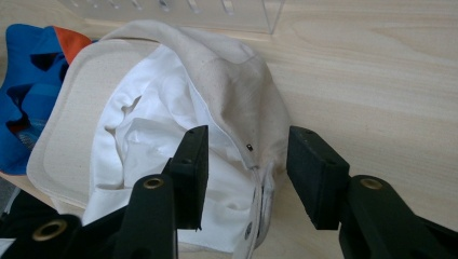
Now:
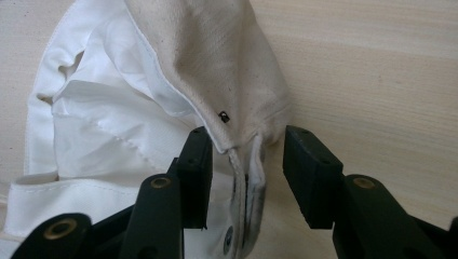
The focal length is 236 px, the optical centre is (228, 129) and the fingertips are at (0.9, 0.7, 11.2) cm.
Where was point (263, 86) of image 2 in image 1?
[275, 129]
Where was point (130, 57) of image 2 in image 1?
[178, 103]
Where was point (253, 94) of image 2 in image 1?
[268, 134]
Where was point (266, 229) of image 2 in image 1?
[275, 245]
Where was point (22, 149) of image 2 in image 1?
[87, 167]
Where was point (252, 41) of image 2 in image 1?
[269, 97]
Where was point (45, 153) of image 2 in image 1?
[106, 171]
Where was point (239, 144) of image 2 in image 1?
[258, 166]
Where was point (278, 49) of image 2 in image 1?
[288, 101]
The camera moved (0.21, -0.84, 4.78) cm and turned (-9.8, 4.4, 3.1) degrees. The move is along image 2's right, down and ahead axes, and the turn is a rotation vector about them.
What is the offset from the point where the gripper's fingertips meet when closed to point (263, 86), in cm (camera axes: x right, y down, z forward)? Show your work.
In image 1: (275, 129)
Lens distortion: small
Corrected for the turn = (275, 129) rotated by (9.8, -4.4, -3.1) degrees = (256, 86)
Shift in x = 256 - 263 = -7 px, too small to triangulate
Estimated depth ~ 11.6 cm
Right of the camera = (x - centre x) * depth / focal length = (263 - 228) * 11.6 / 236 = 1.7 cm
Down from the camera = (y - centre y) * depth / focal length = (86 - 129) * 11.6 / 236 = -2.1 cm
Offset = (right, down, depth) - fingertips = (1.7, -2.1, 11.6) - (0.9, 0.7, 11.2) = (0.8, -2.8, 0.4) cm
Is that point where the fingertips would close? no
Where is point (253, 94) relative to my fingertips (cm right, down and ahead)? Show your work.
In image 1: (268, 134)
Lens distortion: small
Corrected for the turn = (268, 134) rotated by (9.8, -4.4, -3.1) degrees = (249, 92)
Shift in x = 249 - 253 = -4 px, too small to triangulate
Estimated depth ~ 10.8 cm
Right of the camera = (x - centre x) * depth / focal length = (253 - 228) * 10.8 / 236 = 1.1 cm
Down from the camera = (y - centre y) * depth / focal length = (94 - 129) * 10.8 / 236 = -1.6 cm
Offset = (right, down, depth) - fingertips = (1.1, -1.6, 10.8) - (0.9, 0.7, 11.2) = (0.2, -2.3, -0.4) cm
Is that point where the fingertips would close? no
